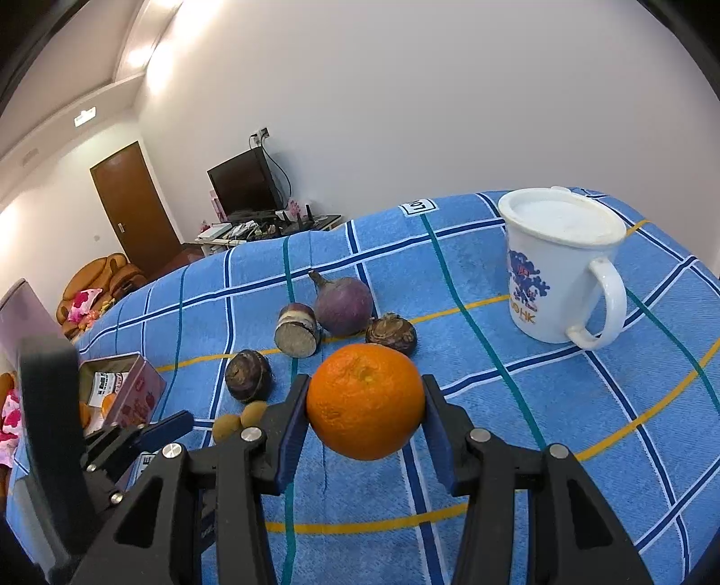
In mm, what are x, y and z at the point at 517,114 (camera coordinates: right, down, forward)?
(564, -718, 708)

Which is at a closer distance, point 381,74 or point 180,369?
point 180,369

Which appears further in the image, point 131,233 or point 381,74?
point 131,233

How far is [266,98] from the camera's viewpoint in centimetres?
123.8

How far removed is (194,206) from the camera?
8.702 ft

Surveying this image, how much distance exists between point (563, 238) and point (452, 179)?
3.602 feet

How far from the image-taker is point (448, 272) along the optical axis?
25.6cm

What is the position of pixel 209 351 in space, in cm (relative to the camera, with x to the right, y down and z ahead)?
(-16.8, 4.5, 26.6)

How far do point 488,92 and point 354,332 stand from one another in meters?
1.06

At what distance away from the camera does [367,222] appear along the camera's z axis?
0.935 feet

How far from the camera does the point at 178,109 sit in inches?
66.86

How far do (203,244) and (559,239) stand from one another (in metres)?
2.67

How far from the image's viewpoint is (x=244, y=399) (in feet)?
0.65

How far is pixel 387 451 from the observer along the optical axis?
93 millimetres

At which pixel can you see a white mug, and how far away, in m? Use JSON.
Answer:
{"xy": [554, 269], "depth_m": 0.142}

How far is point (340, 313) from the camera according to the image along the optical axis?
0.730ft

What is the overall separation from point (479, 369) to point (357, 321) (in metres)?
0.10

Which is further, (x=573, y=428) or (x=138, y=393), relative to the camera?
(x=138, y=393)
